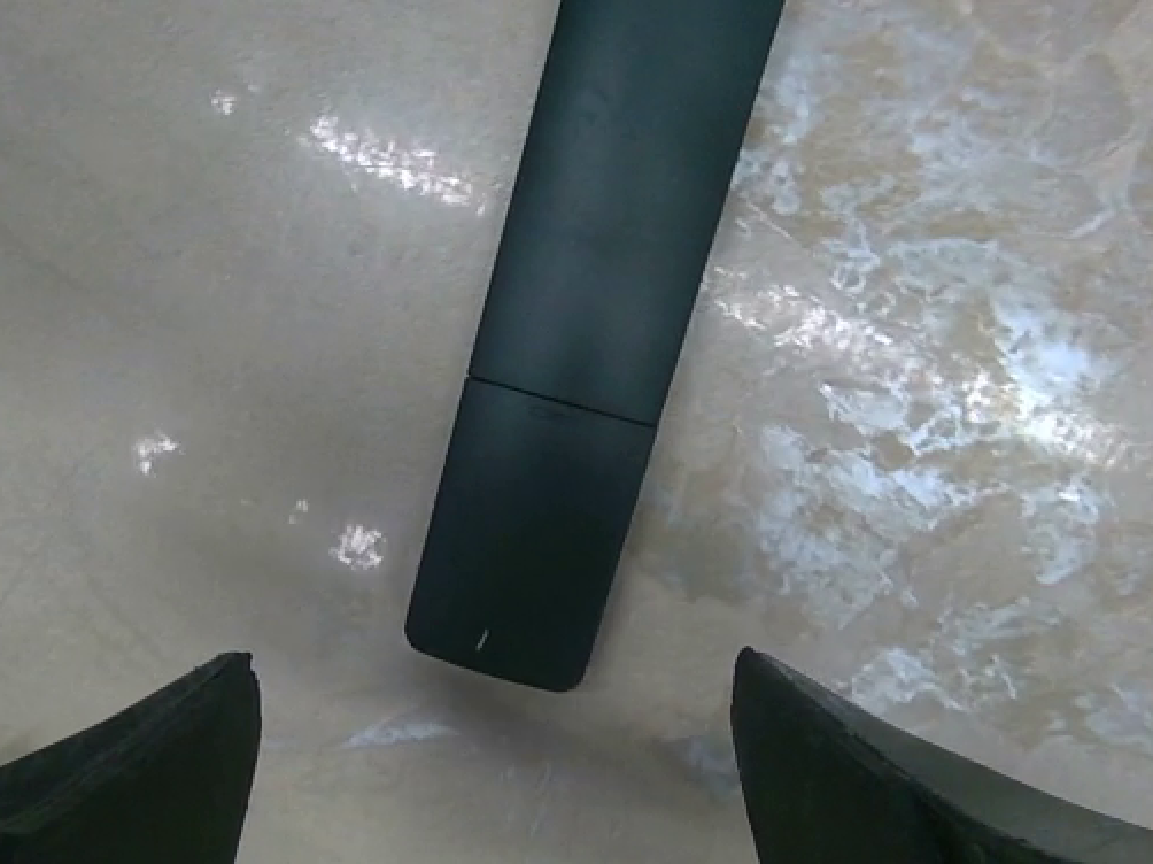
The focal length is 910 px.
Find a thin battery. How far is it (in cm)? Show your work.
Location: (651, 86)
Endpoints: (488, 295), (677, 350)
Span in the image = √((677 - 488)² + (350 - 295)²) = 197 px
Actual span ≈ 3.7 cm
Distance from the camera = focal length × actual span / span in the image = 910 × 3.7 / 197 = 17.1 cm
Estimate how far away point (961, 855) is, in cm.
7.6
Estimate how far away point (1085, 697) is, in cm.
18.0
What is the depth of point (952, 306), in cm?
16.9
